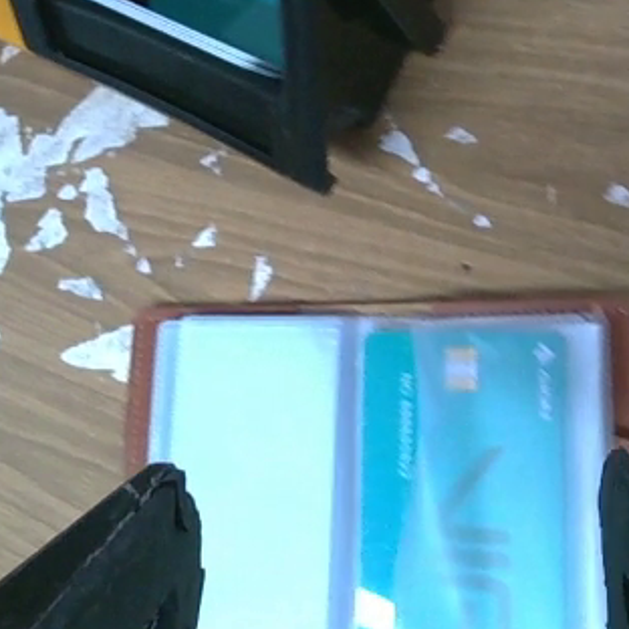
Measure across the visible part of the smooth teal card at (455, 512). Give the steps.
Physical size ≈ 5.4 cm
Edges: (360, 517), (564, 507)
Apparent size = √((564 − 360)² + (517 − 507)²) = 204 px
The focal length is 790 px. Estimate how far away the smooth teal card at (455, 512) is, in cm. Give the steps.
Distance from the camera = focal length × physical size ÷ apparent size = 790 × 5.4 ÷ 204 = 20.9 cm
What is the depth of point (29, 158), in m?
0.288
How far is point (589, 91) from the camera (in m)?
0.221
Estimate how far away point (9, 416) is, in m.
0.270
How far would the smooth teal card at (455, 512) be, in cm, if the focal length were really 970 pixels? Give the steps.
Distance from the camera = focal length × physical size ÷ apparent size = 970 × 5.4 ÷ 204 = 25.7 cm
